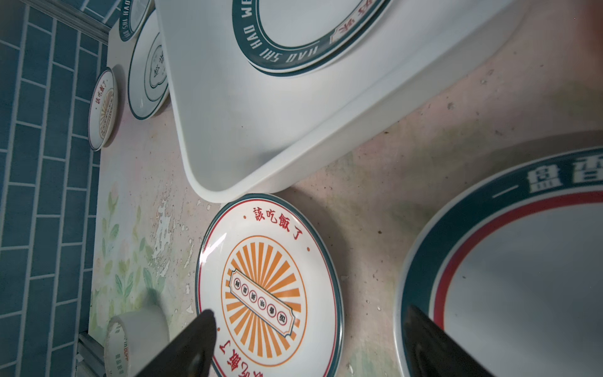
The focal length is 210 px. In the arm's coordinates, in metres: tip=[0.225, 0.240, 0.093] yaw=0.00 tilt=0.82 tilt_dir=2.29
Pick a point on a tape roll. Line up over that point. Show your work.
Tape roll: at (136, 330)
Where the gripper would land: (366, 279)
Offset right in the picture ≈ -0.297 m
Offset up in the picture ≈ -0.092 m
Picture right, in the arm's axes = (cos(yaw), sin(yaw)) = (cos(0.00), sin(0.00)) = (1.000, 0.000)
Picture up, in the arm's axes = (-sin(yaw), cos(yaw)) = (0.000, 1.000)
Move = offset right × picture right + offset up × picture up = -0.297 × (1.000, 0.000) + (-0.092) × (0.000, 1.000) = (-0.297, -0.092) m
New position = tip + move = (0.225, 0.240) + (-0.297, -0.092) = (-0.072, 0.148) m
Length of the move = √((-0.297)² + (-0.092)²) = 0.311 m
Lined up to begin with (within 0.02 m)? 0.311 ≥ 0.02, so no
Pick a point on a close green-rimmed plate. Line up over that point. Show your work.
Close green-rimmed plate: at (521, 277)
Where the gripper would land: (366, 279)
Offset right in the picture ≈ 0.087 m
Offset up in the picture ≈ 0.012 m
Picture right, in the arm's axes = (cos(yaw), sin(yaw)) = (cos(0.00), sin(0.00)) = (1.000, 0.000)
Picture up, in the arm's axes = (-sin(yaw), cos(yaw)) = (0.000, 1.000)
Move = offset right × picture right + offset up × picture up = 0.087 × (1.000, 0.000) + 0.012 × (0.000, 1.000) = (0.087, 0.012) m
New position = tip + move = (0.225, 0.240) + (0.087, 0.012) = (0.312, 0.252) m
Length of the move = √(0.087² + 0.012²) = 0.088 m
Lined up to begin with (within 0.02 m)? 0.088 ≥ 0.02, so no
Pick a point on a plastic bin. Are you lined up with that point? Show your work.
Plastic bin: at (260, 130)
Where the gripper would land: (366, 279)
Offset right in the picture ≈ -0.108 m
Offset up in the picture ≈ 0.133 m
Picture right, in the arm's axes = (cos(yaw), sin(yaw)) = (cos(0.00), sin(0.00)) = (1.000, 0.000)
Picture up, in the arm's axes = (-sin(yaw), cos(yaw)) = (0.000, 1.000)
Move = offset right × picture right + offset up × picture up = -0.108 × (1.000, 0.000) + 0.133 × (0.000, 1.000) = (-0.108, 0.133) m
New position = tip + move = (0.225, 0.240) + (-0.108, 0.133) = (0.117, 0.373) m
Length of the move = √((-0.108)² + 0.133²) = 0.171 m
Lined up (within 0.02 m)? 0.171 ≥ 0.02, so no
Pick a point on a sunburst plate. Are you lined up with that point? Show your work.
Sunburst plate: at (268, 284)
Where the gripper would land: (366, 279)
Offset right in the picture ≈ -0.092 m
Offset up in the picture ≈ -0.015 m
Picture right, in the arm's axes = (cos(yaw), sin(yaw)) = (cos(0.00), sin(0.00)) = (1.000, 0.000)
Picture up, in the arm's axes = (-sin(yaw), cos(yaw)) = (0.000, 1.000)
Move = offset right × picture right + offset up × picture up = -0.092 × (1.000, 0.000) + (-0.015) × (0.000, 1.000) = (-0.092, -0.015) m
New position = tip + move = (0.225, 0.240) + (-0.092, -0.015) = (0.133, 0.225) m
Length of the move = √((-0.092)² + (-0.015)²) = 0.093 m
Lined up (within 0.02 m)? 0.093 ≥ 0.02, so no
